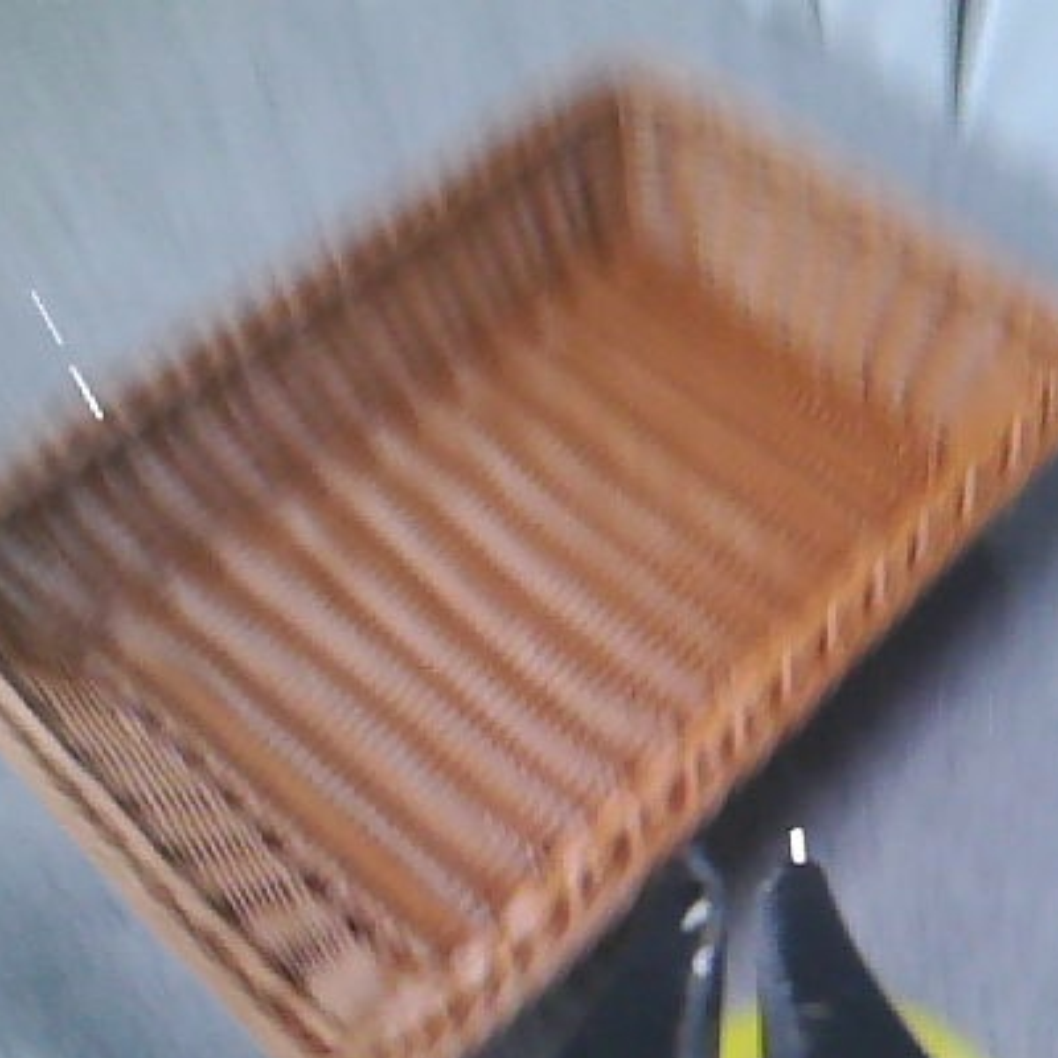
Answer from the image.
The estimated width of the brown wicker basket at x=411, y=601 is 13.2 inches.
